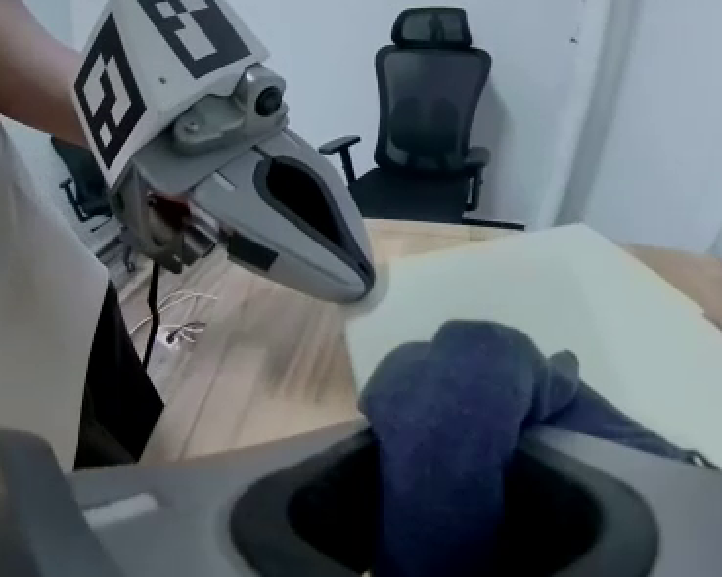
Is the point at x=625, y=218 farther from the camera than the cloth at x=449, y=409, or is it the other way around?
The point at x=625, y=218
what depth is the point at x=629, y=204 at
About 70.6cm
How far away from the viewer does the point at x=239, y=65 sit?
About 13.0cm
Which is nearest the camera out of the point at x=529, y=251 and the point at x=390, y=145?
The point at x=529, y=251
The point at x=435, y=282 — depth?
About 19.0cm
From where this photo was taken, how far away is the point at x=355, y=85?
About 139.0cm
